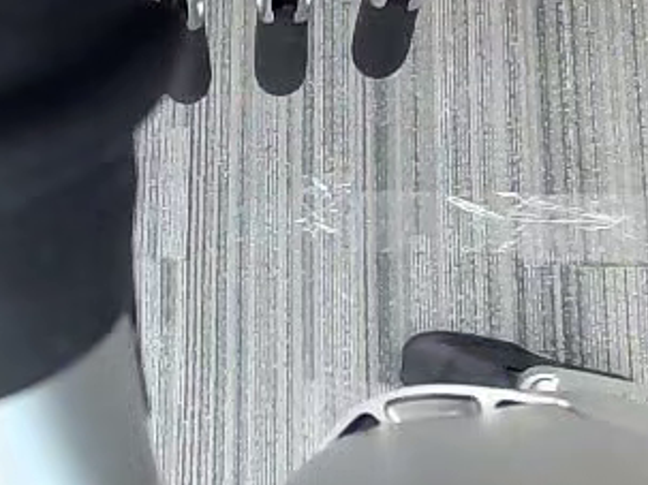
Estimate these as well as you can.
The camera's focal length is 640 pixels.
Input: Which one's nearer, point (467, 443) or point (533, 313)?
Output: point (467, 443)
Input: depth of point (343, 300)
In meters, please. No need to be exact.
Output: roughly 0.60m
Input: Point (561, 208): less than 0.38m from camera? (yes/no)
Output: no
